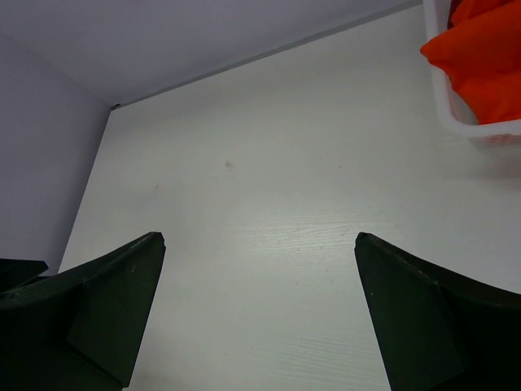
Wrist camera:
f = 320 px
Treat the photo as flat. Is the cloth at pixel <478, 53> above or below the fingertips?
above
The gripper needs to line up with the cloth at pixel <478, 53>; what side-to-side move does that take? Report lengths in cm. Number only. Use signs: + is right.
23.1
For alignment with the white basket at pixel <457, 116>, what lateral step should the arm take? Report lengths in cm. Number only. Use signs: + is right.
22.6
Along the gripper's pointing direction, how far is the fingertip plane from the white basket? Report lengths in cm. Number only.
22.5
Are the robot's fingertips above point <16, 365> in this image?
yes
